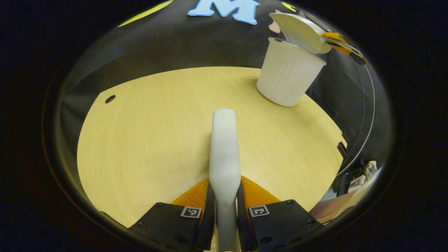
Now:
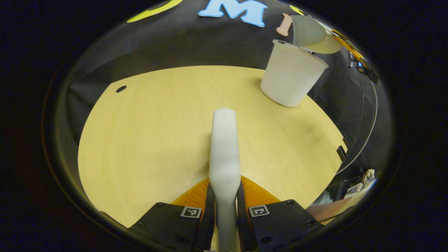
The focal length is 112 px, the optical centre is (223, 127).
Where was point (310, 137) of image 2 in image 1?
[311, 136]
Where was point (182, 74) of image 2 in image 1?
[173, 78]
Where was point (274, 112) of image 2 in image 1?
[274, 113]
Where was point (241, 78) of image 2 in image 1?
[235, 79]
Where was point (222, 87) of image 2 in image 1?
[216, 90]
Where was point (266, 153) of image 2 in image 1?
[270, 158]
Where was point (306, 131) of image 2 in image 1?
[306, 131]
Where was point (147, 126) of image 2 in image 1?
[142, 138]
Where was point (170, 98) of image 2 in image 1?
[163, 105]
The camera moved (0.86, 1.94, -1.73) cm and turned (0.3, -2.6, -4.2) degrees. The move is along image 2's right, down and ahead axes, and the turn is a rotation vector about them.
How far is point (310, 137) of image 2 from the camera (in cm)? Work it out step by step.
In image 1: (311, 136)
Lens distortion: too large to triangulate
Depth by eye ≈ 28.1 cm
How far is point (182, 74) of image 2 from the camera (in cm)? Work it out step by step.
In image 1: (173, 78)
Lens distortion: too large to triangulate
Depth by eye ≈ 39.9 cm
